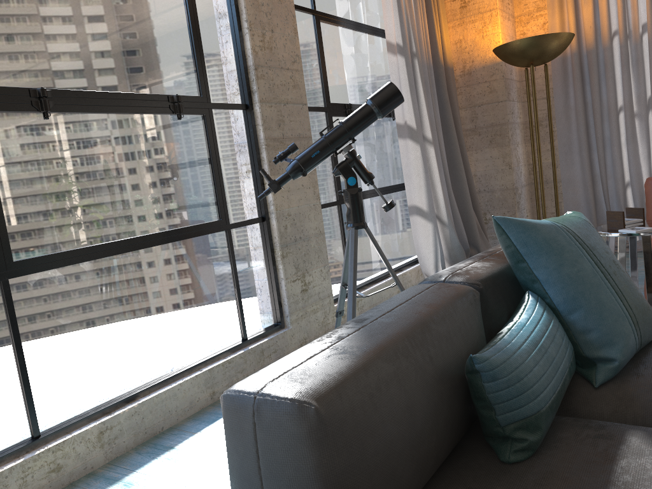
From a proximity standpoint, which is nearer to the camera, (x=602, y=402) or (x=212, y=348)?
(x=602, y=402)

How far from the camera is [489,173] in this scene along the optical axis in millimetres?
5296

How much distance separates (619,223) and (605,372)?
1.18 metres

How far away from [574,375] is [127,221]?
1.85m

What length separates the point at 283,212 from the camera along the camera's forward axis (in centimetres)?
323

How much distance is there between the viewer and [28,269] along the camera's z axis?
2081 mm

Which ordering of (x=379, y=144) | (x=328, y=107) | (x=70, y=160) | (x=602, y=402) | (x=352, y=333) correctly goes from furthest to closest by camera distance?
1. (x=379, y=144)
2. (x=328, y=107)
3. (x=70, y=160)
4. (x=602, y=402)
5. (x=352, y=333)

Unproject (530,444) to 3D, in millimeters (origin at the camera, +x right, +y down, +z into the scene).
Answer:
(420, 412, 1162)

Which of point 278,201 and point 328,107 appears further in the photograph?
point 328,107

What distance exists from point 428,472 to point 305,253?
2325 millimetres

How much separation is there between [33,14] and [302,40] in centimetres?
177

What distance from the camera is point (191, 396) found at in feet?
8.59

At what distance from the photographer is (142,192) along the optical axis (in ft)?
8.27

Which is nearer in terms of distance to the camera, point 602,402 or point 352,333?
point 352,333

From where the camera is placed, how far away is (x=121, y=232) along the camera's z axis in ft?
7.95

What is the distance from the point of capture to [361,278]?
13.3 feet

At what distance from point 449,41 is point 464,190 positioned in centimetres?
134

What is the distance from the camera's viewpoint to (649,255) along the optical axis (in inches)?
91.3

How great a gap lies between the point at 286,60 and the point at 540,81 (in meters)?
3.13

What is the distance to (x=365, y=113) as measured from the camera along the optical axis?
2627 millimetres

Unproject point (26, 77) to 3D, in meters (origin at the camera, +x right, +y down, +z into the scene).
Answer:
(-1.12, -0.62, 2.11)

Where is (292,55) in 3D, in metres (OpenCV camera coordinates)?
(-0.20, -1.12, 3.35)

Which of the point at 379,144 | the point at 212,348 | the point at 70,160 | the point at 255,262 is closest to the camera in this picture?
the point at 70,160
